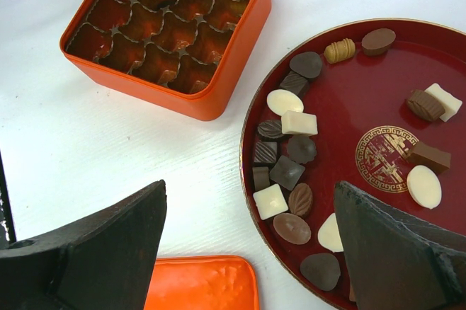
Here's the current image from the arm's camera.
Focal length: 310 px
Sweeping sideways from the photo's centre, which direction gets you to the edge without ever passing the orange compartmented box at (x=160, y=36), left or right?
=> Right
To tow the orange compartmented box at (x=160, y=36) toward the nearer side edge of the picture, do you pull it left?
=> Yes
